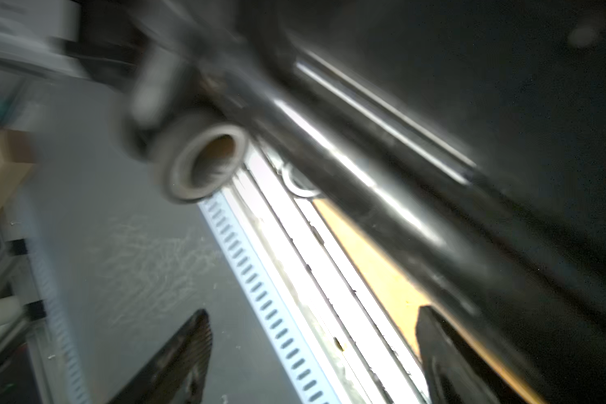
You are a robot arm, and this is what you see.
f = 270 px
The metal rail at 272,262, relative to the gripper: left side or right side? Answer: left
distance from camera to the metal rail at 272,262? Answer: 31.7 centimetres
